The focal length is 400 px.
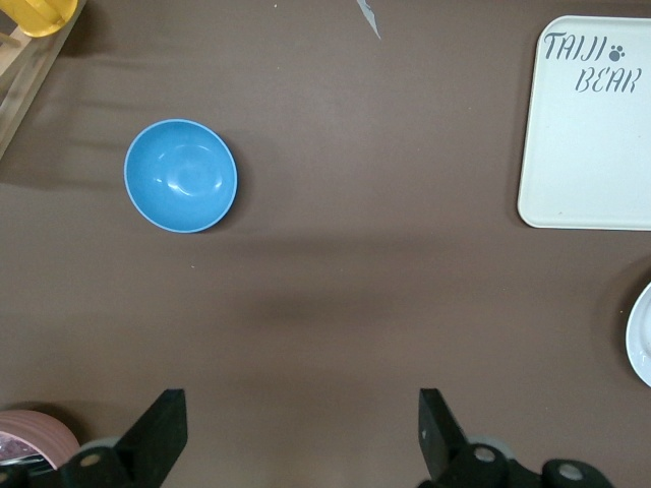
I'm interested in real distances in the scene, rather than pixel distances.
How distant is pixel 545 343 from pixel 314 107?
0.472 m

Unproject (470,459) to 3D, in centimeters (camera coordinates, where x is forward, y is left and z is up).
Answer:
(10.3, -3.7, -5.5)

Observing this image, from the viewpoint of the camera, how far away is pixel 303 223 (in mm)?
534

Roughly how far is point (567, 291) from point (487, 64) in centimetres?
33.4

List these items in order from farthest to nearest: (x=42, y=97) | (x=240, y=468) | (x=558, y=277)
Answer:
(x=240, y=468) > (x=558, y=277) > (x=42, y=97)

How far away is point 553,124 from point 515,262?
0.624 feet

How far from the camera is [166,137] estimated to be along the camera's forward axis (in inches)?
18.67

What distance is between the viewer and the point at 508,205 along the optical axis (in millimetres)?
535

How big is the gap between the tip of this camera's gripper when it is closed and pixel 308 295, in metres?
0.391

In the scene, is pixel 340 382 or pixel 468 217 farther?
pixel 340 382

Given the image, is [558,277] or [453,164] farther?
[558,277]

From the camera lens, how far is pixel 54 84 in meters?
0.491

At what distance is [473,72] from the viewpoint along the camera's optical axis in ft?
1.637

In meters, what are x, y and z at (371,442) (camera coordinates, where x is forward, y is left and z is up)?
(0.605, -0.066, -0.300)

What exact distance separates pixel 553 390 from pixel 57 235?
2.463ft

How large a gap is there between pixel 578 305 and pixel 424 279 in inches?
9.11

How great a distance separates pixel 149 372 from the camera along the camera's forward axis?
574mm

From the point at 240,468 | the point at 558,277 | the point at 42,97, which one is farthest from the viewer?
the point at 240,468

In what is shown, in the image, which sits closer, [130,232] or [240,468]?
[130,232]

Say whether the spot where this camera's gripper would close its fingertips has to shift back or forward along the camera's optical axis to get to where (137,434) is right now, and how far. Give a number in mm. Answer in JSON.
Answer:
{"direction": "back", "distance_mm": 48}

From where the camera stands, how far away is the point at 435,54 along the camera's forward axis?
19.41 inches

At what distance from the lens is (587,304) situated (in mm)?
567

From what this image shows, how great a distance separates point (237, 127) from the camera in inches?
19.94

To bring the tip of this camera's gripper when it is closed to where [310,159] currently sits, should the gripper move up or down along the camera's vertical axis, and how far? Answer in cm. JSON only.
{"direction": "up", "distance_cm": 17.9}

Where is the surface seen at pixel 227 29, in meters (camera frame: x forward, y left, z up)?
(0.482, 0.125, 0.270)

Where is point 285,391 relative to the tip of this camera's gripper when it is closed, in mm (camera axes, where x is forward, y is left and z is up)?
(420, 54, -151)

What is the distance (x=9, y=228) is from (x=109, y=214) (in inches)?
5.40
